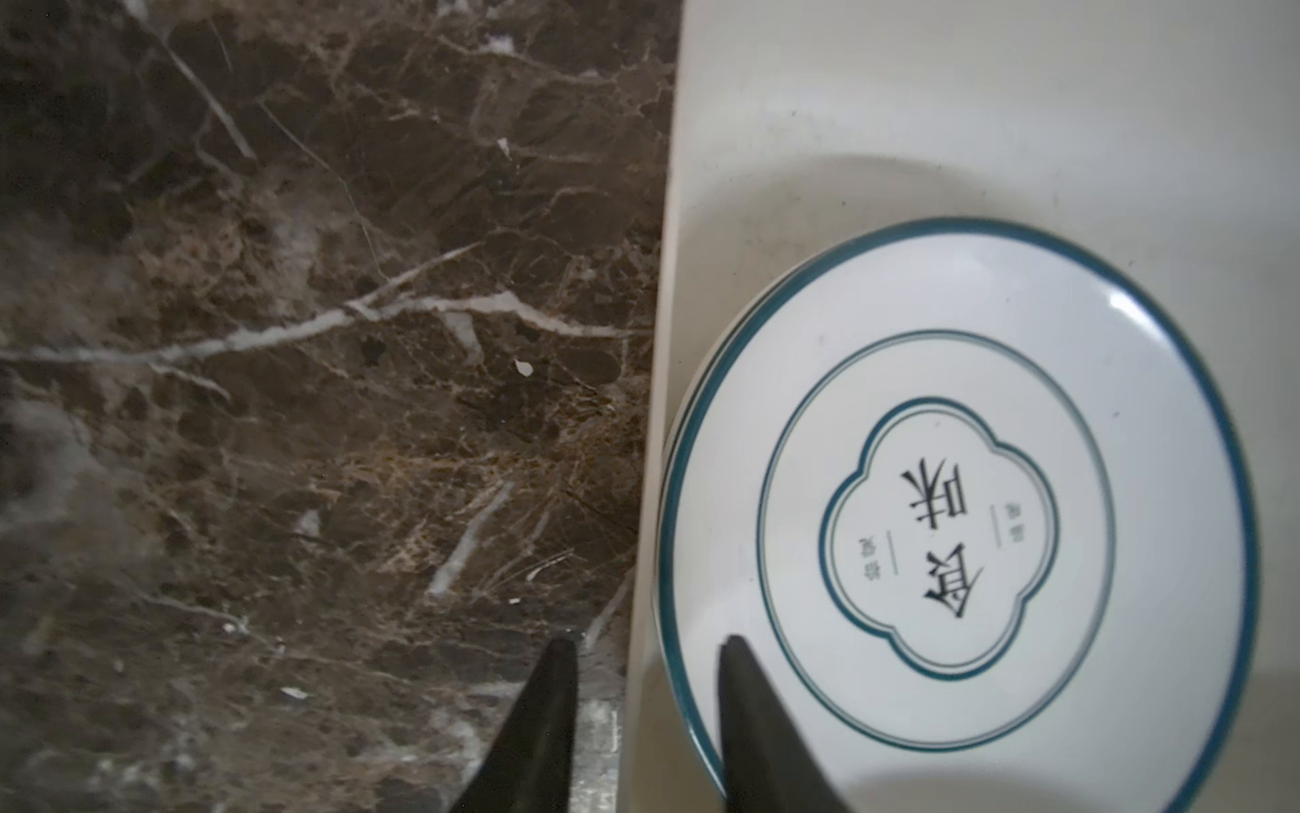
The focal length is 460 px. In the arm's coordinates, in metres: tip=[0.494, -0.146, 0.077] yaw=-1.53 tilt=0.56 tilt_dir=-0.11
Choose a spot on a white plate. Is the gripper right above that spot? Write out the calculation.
White plate: pixel (959, 512)
Spot straight below the gripper: (623, 583)
Error right in the image ≈ 0.099 m
Error up in the image ≈ 0.024 m
Image right, in the arm's axes = (cos(yaw), sin(yaw)) = (cos(-1.53), sin(-1.53)) = (0.041, -0.999)
Image up, in the arm's axes = (-sin(yaw), cos(yaw)) = (0.999, 0.041)
Move = error right × image right + error up × image up = 0.099 × (0.041, -0.999) + 0.024 × (0.999, 0.041) = (0.028, -0.098) m
New position = tip + move = (0.494, -0.146) + (0.028, -0.098) = (0.522, -0.244) m
Length of the move = √(0.028² + (-0.098)²) = 0.102 m
Lined up (within 0.02 m)? 0.102 ≥ 0.02, so no
